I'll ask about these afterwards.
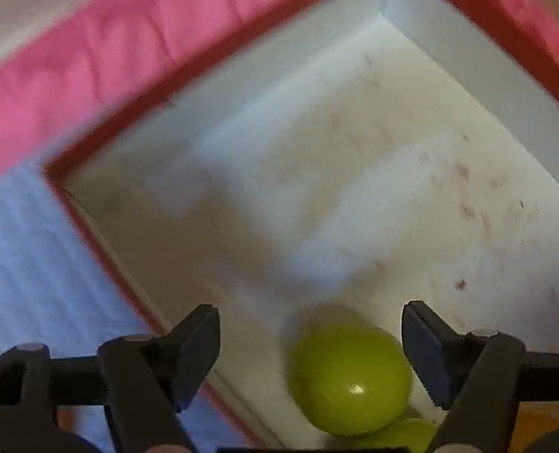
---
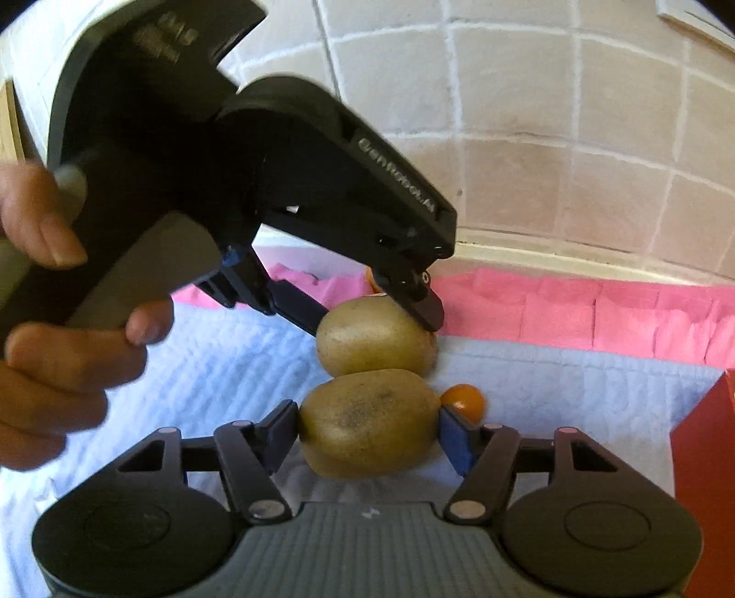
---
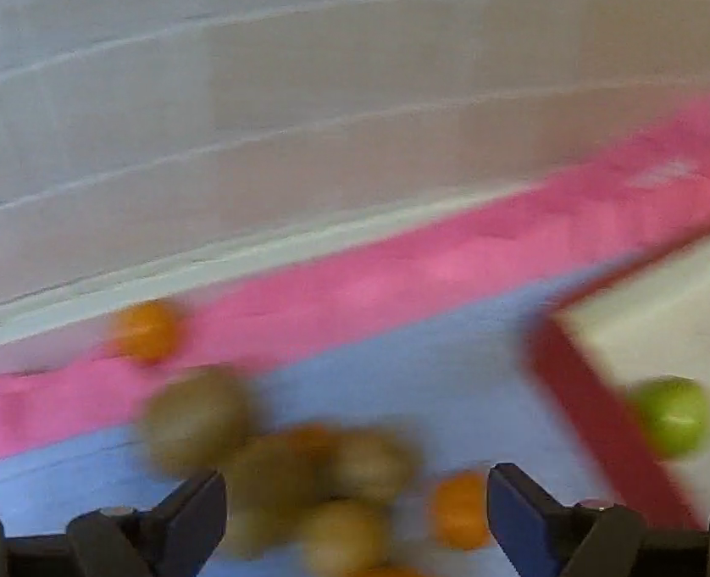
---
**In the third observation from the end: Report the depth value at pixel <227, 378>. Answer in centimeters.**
22.1 cm.

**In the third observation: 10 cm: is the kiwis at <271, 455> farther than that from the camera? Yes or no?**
Yes.

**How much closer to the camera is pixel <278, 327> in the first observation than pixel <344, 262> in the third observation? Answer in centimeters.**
15.6 cm.

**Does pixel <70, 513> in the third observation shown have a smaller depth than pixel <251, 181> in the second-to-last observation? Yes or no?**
No.

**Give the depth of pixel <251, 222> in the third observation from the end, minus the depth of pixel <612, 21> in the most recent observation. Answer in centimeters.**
-10.5 cm.

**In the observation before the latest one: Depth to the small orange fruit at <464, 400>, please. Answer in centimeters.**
16.7 cm.

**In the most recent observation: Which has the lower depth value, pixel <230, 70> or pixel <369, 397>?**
Pixel <230, 70>.

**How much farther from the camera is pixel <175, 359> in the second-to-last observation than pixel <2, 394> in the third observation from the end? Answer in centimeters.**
15.6 cm.

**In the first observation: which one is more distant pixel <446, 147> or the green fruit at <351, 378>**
Pixel <446, 147>.

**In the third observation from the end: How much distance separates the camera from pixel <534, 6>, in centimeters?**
24.8 cm.

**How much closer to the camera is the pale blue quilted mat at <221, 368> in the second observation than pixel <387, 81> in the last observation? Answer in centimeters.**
10.2 cm.

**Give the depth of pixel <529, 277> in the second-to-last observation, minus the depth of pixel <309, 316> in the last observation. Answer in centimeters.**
-14.5 cm.

